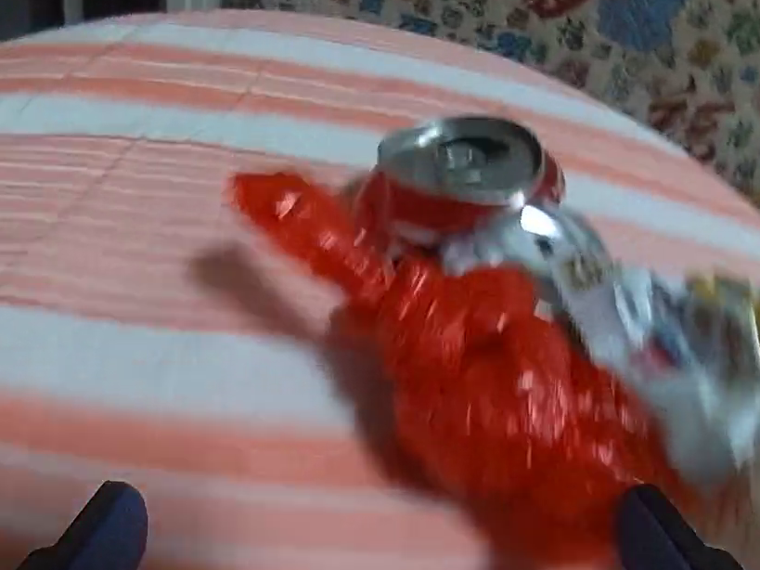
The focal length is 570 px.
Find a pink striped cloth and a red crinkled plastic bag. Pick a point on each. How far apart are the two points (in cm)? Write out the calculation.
Pink striped cloth: pixel (0, 295), depth ≈ 13.8 cm
Red crinkled plastic bag: pixel (505, 413), depth ≈ 11.7 cm
Offset in the image plane ≈ 13.8 cm
Depth offset = 13.8 − 11.7 = 2.1 cm
Total distance = √(offset in the image plane² + depth offset²) = √(13.8² + 2.1²) = 14.0 cm
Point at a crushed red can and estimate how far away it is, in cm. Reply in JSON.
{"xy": [443, 178], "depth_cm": 15.7}
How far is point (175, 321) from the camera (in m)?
0.148
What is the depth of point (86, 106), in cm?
19.8
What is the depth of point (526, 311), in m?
0.129
